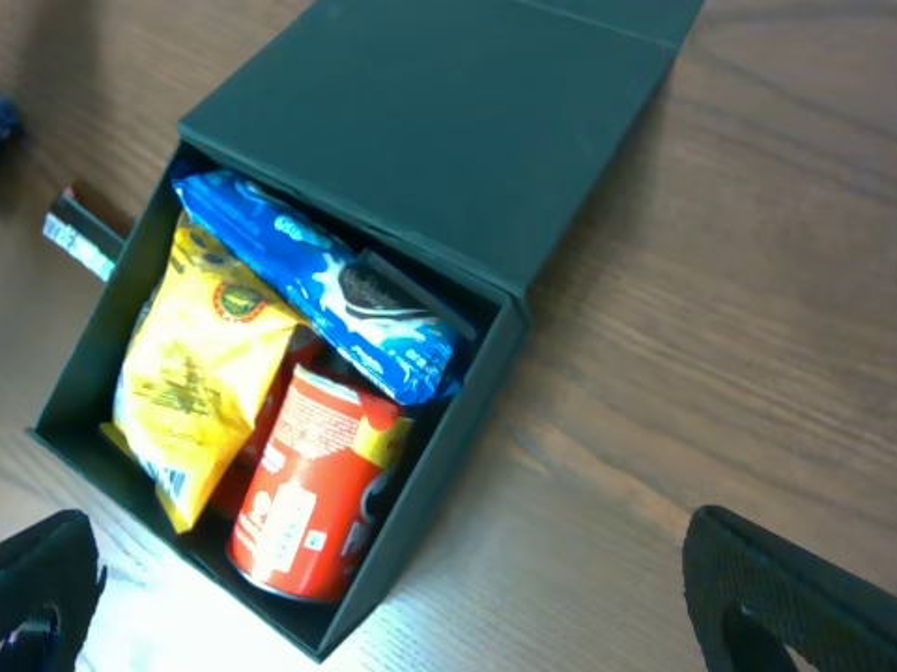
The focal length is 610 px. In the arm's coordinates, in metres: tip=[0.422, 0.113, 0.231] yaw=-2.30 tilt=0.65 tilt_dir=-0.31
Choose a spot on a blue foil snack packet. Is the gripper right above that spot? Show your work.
Blue foil snack packet: pixel (372, 320)
Spot straight below the gripper: (515, 466)
Offset right in the image ≈ -0.053 m
Offset up in the image ≈ 0.067 m
Image right, in the arm's axes = (cos(yaw), sin(yaw)) = (cos(-2.30), sin(-2.30)) = (-0.666, -0.746)
Image up, in the arm's axes = (-sin(yaw), cos(yaw)) = (0.746, -0.666)
Move = offset right × image right + offset up × image up = -0.053 × (-0.666, -0.746) + 0.067 × (0.746, -0.666) = (0.085, -0.005) m
New position = tip + move = (0.422, 0.113) + (0.085, -0.005) = (0.507, 0.108) m
Length of the move = √(0.085² + (-0.005)²) = 0.085 m
Lined up (within 0.02 m)? 0.085 ≥ 0.02, so no
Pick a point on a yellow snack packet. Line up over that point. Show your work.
Yellow snack packet: pixel (210, 342)
Spot straight below the gripper: (515, 466)
Offset right in the image ≈ -0.138 m
Offset up in the image ≈ 0.061 m
Image right, in the arm's axes = (cos(yaw), sin(yaw)) = (cos(-2.30), sin(-2.30)) = (-0.666, -0.746)
Image up, in the arm's axes = (-sin(yaw), cos(yaw)) = (0.746, -0.666)
Move = offset right × image right + offset up × image up = -0.138 × (-0.666, -0.746) + 0.061 × (0.746, -0.666) = (0.137, 0.062) m
New position = tip + move = (0.422, 0.113) + (0.137, 0.062) = (0.559, 0.175) m
Length of the move = √(0.137² + 0.062²) = 0.150 m
Lined up before moving (within 0.02 m)? 0.150 ≥ 0.02, so no
